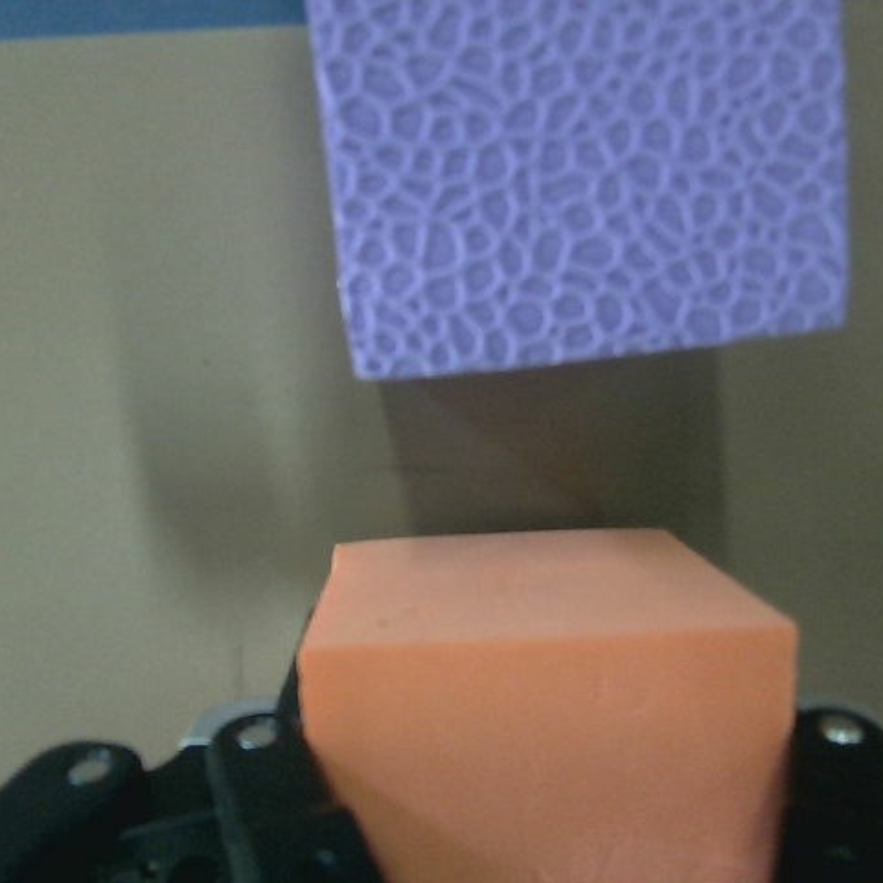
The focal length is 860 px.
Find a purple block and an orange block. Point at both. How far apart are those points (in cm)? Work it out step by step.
Purple block: pixel (573, 179), depth ≈ 9.5 cm
Orange block: pixel (556, 707), depth ≈ 10.9 cm
Gap in the image plane ≈ 6.3 cm
Depth gap = 10.9 - 9.5 = 1.4 cm
Distance = sqrt(gap in the image plane^2 + depth gap^2) = sqrt(6.3^2 + 1.4^2) = 6.5 cm
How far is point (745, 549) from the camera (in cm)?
17.2
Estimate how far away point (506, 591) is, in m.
0.128
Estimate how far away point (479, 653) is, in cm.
10.8
